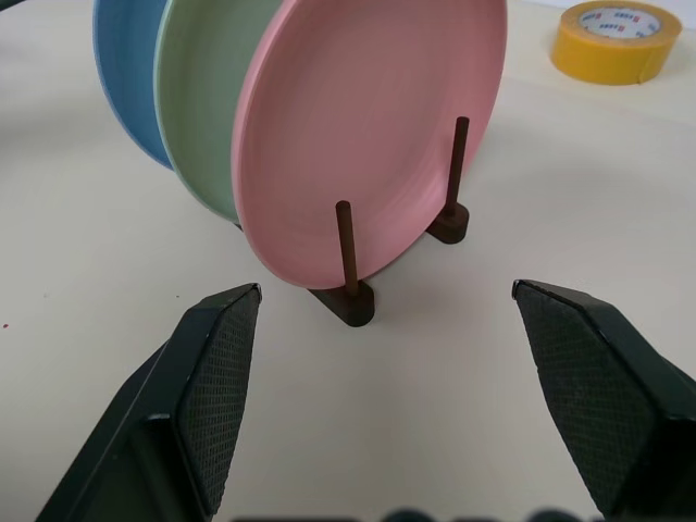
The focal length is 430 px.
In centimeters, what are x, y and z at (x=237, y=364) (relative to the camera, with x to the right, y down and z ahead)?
(-2.1, 2.0, 8.5)

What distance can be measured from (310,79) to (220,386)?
159mm

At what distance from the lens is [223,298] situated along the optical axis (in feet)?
0.286

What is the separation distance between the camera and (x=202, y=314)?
3.06 inches

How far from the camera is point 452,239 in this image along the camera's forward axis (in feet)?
1.030

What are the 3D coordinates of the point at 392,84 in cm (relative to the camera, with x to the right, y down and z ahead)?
(2.9, -10.2, 24.5)

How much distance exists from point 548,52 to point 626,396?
0.522 meters

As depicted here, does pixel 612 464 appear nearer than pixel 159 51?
Yes

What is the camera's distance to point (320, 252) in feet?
0.833

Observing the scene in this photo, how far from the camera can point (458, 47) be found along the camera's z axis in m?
0.267

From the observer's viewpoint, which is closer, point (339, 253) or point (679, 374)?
point (679, 374)

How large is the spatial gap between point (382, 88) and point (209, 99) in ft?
0.314

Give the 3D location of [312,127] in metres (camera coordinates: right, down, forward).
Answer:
(-0.015, -0.066, 0.213)

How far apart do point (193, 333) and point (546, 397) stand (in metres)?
0.073

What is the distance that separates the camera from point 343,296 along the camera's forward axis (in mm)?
271

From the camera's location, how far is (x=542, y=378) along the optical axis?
9.3cm

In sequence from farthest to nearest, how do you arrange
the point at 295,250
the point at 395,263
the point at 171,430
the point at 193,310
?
the point at 395,263, the point at 295,250, the point at 193,310, the point at 171,430

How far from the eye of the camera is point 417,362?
0.260 meters

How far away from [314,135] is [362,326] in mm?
127

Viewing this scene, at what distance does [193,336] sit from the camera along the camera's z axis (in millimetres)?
72

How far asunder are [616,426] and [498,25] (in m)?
0.269

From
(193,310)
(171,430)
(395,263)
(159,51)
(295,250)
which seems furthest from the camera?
(395,263)

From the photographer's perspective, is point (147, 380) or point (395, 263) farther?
point (395, 263)
